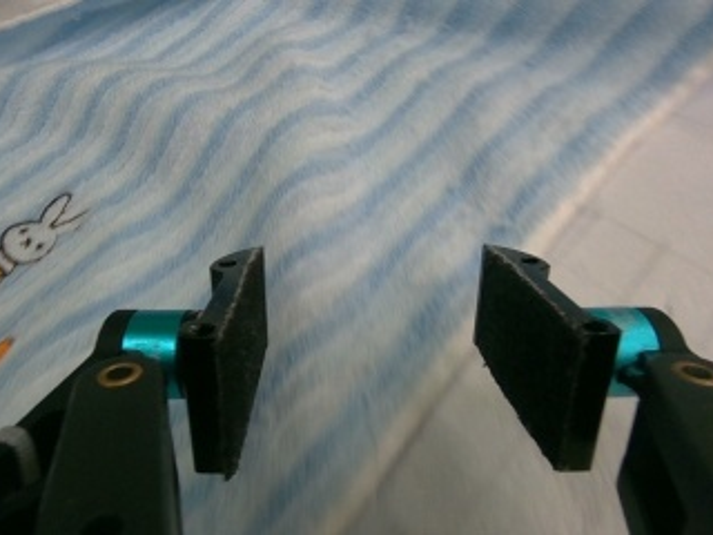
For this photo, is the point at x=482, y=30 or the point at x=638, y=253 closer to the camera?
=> The point at x=638, y=253
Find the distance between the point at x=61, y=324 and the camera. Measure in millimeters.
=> 131 millimetres
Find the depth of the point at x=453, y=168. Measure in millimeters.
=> 163 millimetres
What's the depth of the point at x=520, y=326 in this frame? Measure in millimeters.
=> 85 millimetres
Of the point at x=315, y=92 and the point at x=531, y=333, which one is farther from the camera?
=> The point at x=315, y=92
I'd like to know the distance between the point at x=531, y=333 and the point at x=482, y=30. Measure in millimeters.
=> 173 millimetres
